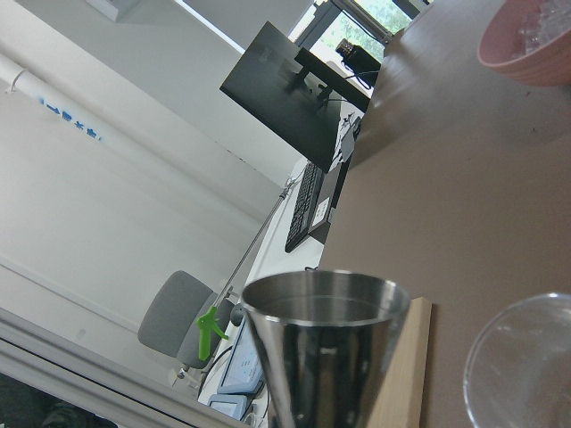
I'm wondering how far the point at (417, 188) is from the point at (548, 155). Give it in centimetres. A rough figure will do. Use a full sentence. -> The real-world distance between the point at (548, 155) and the point at (417, 188) is approximately 22 centimetres.
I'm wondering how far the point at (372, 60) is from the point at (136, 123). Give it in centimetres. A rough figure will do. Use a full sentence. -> The real-world distance between the point at (136, 123) and the point at (372, 60) is approximately 164 centimetres.
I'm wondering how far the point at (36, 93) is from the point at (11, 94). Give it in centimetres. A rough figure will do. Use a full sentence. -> The real-world distance between the point at (11, 94) and the point at (36, 93) is approximately 37 centimetres.
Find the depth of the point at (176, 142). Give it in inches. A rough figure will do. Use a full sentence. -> The point at (176, 142) appears at a camera distance of 98 inches.
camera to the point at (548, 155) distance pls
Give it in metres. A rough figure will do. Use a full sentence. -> The point at (548, 155) lies at roughly 0.47 metres from the camera.
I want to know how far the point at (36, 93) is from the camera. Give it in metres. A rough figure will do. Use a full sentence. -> In camera coordinates, the point at (36, 93) has a depth of 2.32 metres.
